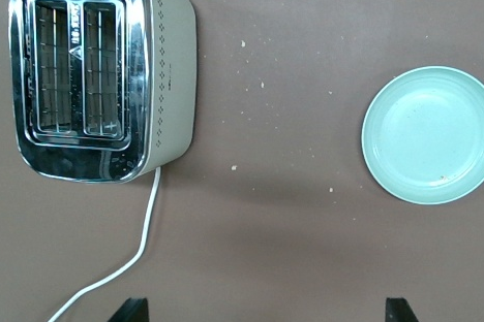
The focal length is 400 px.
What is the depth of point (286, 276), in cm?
63.4
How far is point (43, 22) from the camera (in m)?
0.419
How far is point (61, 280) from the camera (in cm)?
66.1
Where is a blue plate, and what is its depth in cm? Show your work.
Position in the image: (431, 129)
Edges: (432, 66), (432, 203)
Size in pixels = 203 − 66 = 137 px
Real size ≈ 19.7 cm
Distance from the camera = focal length × real size ÷ size in pixels = 400 × 19.7 ÷ 137 = 57.5 cm
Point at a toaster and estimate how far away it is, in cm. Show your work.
Position in the image: (102, 34)
Edges: (11, 55), (195, 55)
Size in pixels = 195 − 11 = 184 px
Real size ≈ 21.0 cm
Distance from the camera = focal length × real size ÷ size in pixels = 400 × 21.0 ÷ 184 = 45.7 cm
